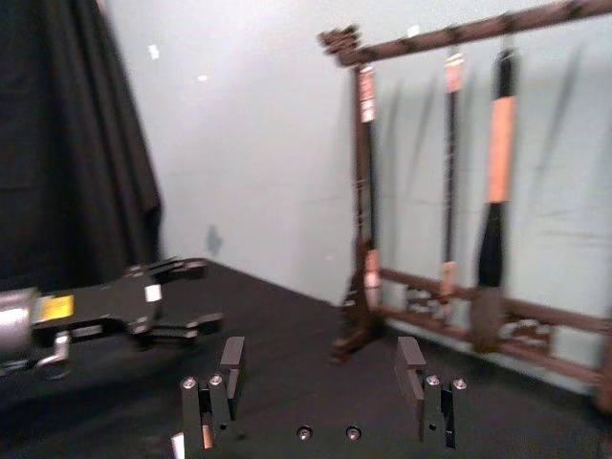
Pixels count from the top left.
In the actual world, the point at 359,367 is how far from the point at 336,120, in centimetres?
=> Roughly 31.4 cm in a straight line.
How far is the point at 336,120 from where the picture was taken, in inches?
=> Around 19.9 in.
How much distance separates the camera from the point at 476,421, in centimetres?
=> That's 33.9 cm.
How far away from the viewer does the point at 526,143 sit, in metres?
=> About 0.345 m from the camera.
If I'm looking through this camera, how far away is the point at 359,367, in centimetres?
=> 42.8 cm, roughly.
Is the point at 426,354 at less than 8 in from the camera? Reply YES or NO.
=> NO
